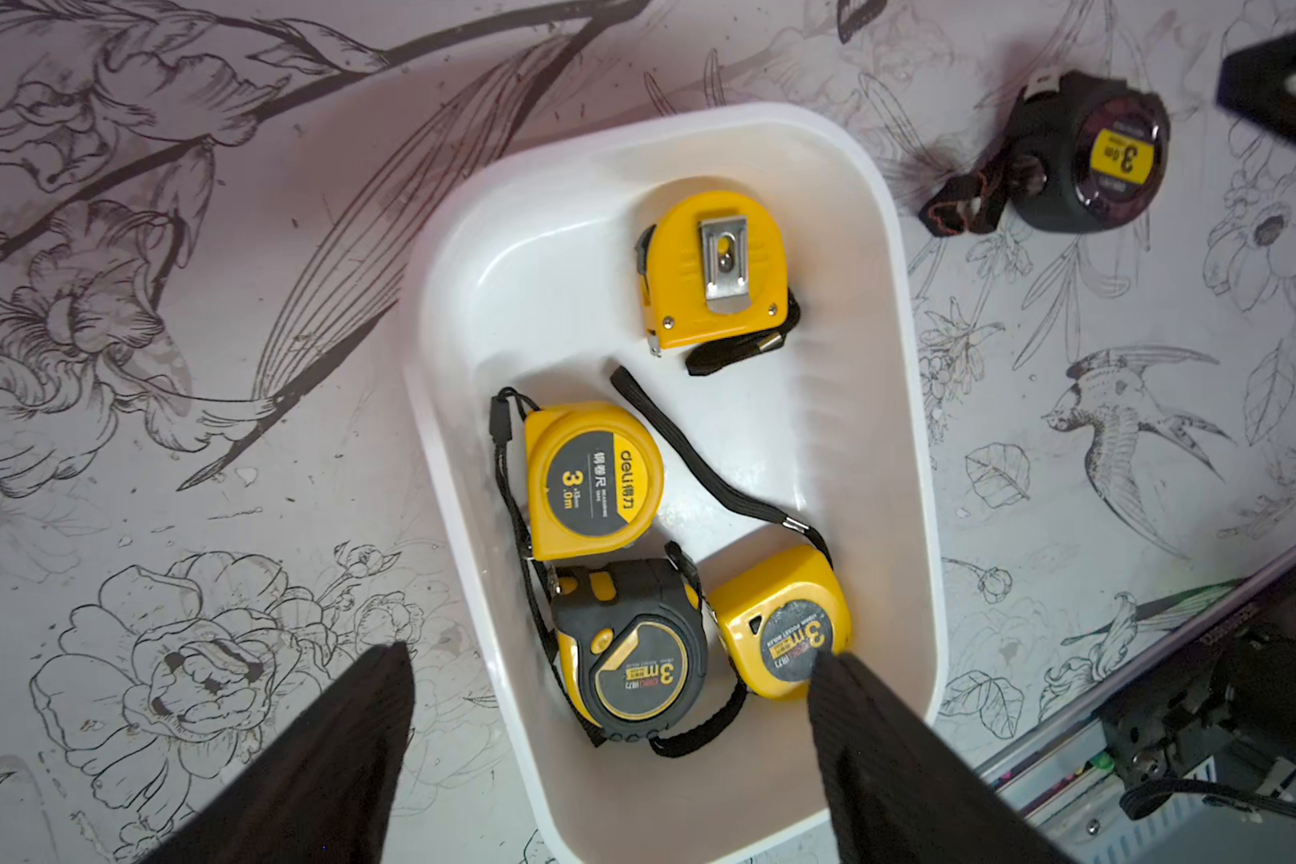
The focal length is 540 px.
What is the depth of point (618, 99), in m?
0.217
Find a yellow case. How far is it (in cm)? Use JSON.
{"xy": [786, 595], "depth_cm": 23.4}
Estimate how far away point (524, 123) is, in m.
0.211
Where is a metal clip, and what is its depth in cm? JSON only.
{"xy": [722, 232], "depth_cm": 20.3}
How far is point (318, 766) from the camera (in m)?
0.067
